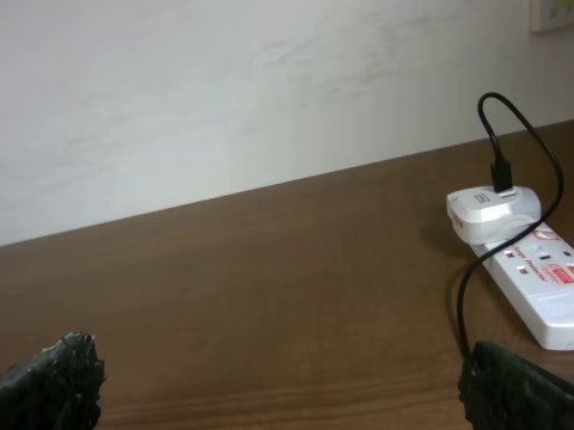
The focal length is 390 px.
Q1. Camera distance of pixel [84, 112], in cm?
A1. The camera is 57.8 cm from pixel [84, 112].

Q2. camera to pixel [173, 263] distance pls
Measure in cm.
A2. Looks like 49.5 cm.

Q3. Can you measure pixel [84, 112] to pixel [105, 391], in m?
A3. roughly 0.418 m

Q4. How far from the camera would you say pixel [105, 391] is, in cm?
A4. Estimated at 33.4 cm.

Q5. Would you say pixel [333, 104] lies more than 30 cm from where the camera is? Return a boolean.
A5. True

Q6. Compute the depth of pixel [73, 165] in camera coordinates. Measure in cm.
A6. Somewhere near 61.5 cm.

